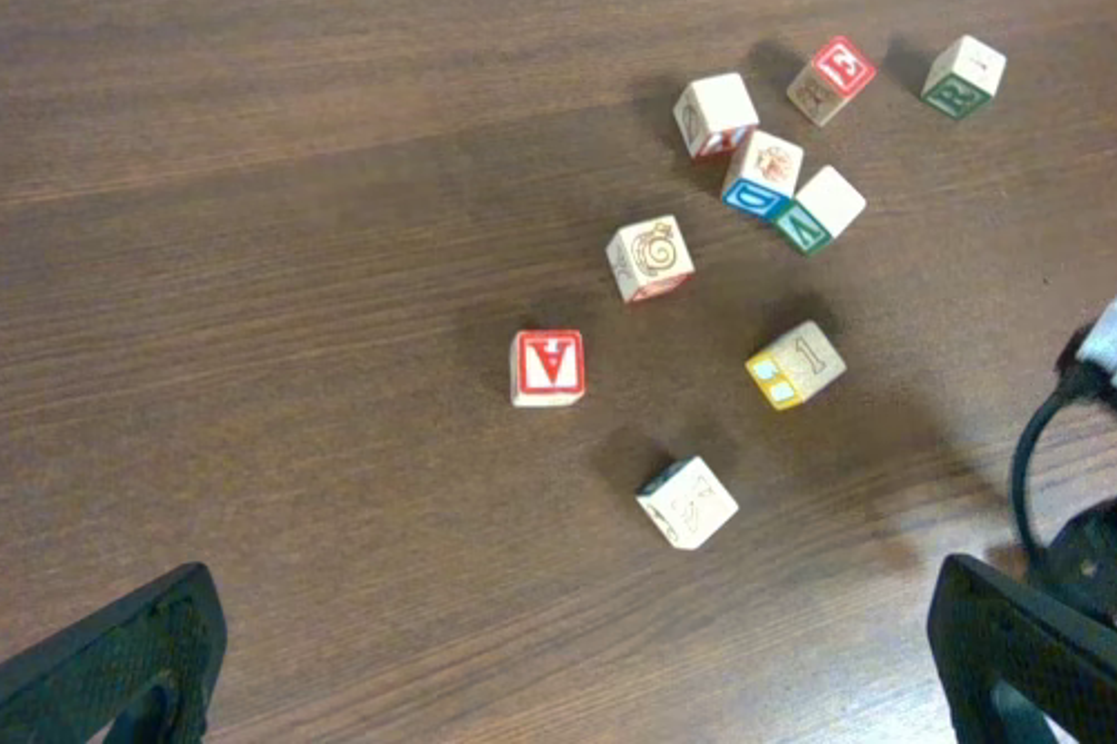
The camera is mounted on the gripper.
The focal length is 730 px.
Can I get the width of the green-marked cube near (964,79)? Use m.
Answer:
about 0.040 m
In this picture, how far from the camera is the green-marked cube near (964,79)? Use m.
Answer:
about 0.421 m
